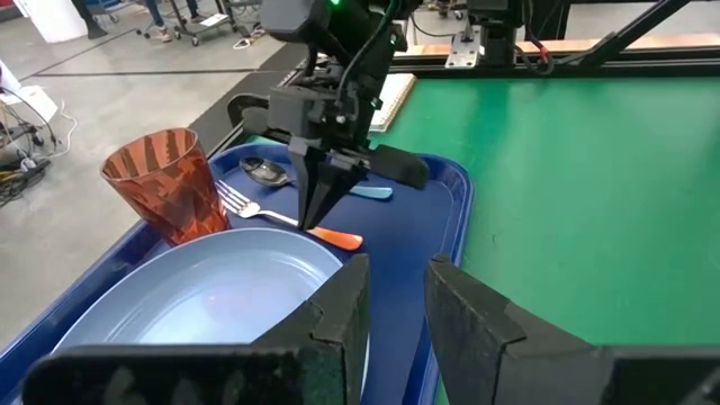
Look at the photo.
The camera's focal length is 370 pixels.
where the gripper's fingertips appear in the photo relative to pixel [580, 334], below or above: Above.
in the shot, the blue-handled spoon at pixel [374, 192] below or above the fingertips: Above.
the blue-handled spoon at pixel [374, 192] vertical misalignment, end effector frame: Down by 8 cm.
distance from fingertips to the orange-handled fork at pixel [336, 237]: 28 cm.
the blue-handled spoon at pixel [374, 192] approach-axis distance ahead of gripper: 33 cm.
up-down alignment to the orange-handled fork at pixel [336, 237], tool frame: Down by 11 cm.
